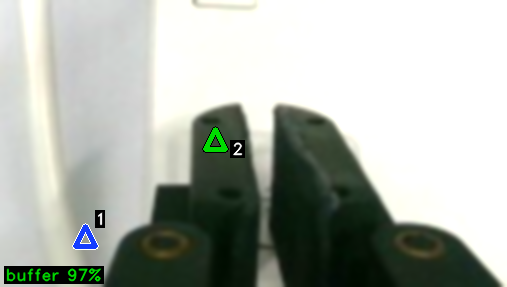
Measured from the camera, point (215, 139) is 9.3 centimeters away.
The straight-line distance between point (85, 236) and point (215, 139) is 5.3 centimeters.
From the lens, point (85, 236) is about 13.0 centimeters away.
